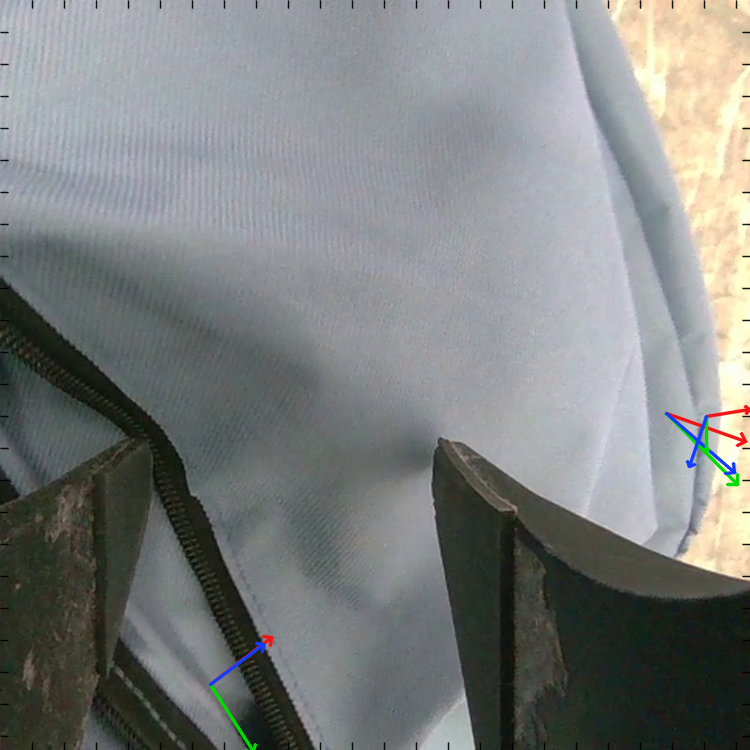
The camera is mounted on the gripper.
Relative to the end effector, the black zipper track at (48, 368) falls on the left.
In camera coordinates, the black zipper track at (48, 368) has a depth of 0.133 metres.
